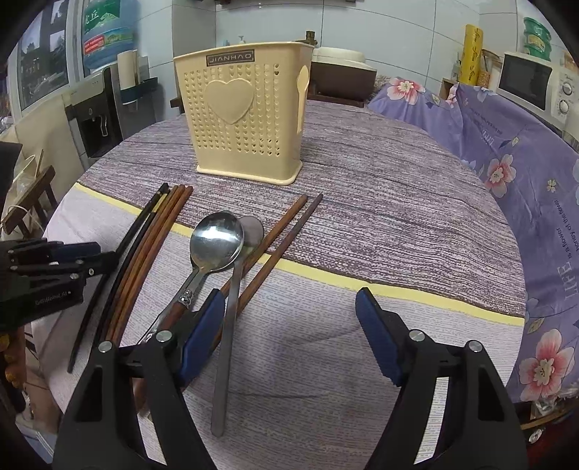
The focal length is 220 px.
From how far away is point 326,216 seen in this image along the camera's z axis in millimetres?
213

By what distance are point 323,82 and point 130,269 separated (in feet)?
2.509

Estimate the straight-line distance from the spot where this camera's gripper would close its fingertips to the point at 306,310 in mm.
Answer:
25

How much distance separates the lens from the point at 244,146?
22.5cm

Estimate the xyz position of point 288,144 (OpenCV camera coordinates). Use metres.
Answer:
(-0.001, -0.091, 0.215)

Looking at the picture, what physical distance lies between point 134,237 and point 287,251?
15.6 centimetres

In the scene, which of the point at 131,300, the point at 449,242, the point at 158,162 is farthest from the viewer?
the point at 158,162

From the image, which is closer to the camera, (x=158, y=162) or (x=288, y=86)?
(x=288, y=86)

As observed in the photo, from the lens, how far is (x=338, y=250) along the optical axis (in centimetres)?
18.3

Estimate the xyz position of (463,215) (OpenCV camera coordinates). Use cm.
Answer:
(21.5, -2.2, 21.6)

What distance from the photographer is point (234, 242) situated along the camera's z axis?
0.531 feet

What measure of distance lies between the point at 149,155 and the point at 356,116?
1.480ft

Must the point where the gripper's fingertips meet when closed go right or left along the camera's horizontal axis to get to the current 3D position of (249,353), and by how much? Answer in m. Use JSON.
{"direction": "left", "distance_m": 0.027}

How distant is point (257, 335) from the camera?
13.1 cm

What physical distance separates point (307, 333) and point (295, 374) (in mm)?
29

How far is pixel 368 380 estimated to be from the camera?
0.108 meters

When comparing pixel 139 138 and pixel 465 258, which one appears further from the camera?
pixel 139 138

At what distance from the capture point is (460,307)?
0.447 feet

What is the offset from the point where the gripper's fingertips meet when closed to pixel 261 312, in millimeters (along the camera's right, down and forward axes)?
(-21, 17, 14)

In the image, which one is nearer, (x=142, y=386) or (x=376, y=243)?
(x=142, y=386)

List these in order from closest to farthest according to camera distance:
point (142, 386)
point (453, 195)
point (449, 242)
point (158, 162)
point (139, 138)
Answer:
point (142, 386)
point (449, 242)
point (453, 195)
point (158, 162)
point (139, 138)

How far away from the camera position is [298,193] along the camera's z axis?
0.779ft

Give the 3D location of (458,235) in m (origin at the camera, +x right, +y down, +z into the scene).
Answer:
(0.183, 0.003, 0.192)

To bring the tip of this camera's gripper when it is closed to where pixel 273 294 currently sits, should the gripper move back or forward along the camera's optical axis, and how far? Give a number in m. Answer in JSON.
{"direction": "forward", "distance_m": 0.024}

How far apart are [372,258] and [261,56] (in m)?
0.200

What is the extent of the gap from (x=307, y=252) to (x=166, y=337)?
13.0 cm

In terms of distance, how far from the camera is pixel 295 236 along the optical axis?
7.56 inches
